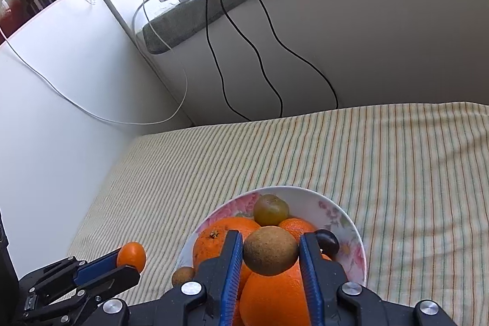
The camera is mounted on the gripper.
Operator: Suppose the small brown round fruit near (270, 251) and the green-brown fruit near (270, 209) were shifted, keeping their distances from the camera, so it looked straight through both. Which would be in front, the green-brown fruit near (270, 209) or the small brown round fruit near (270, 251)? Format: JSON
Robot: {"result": "the small brown round fruit"}
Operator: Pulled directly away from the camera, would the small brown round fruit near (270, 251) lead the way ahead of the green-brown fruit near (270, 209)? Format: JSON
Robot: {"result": "no"}
